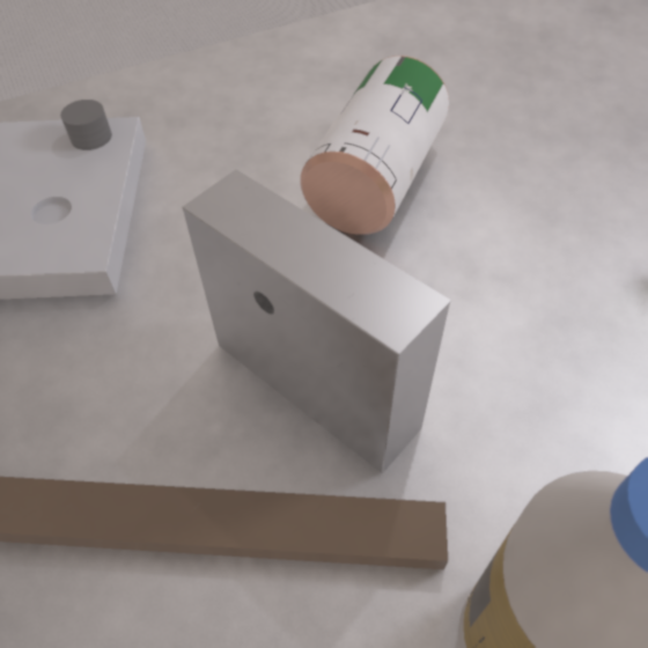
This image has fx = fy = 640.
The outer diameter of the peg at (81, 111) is 3.0 centimeters.
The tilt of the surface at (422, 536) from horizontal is 0°.
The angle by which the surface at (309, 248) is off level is 0°.
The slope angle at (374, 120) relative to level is 6°.
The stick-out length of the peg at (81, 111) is 2.2 centimeters.
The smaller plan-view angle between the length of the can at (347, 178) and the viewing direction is 25°.
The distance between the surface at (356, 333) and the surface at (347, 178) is 16.8 centimeters.
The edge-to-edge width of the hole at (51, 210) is 2.6 centimeters.
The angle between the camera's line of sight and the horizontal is 53°.
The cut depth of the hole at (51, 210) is 0.5 centimeters.
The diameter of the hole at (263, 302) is 1.4 centimeters.
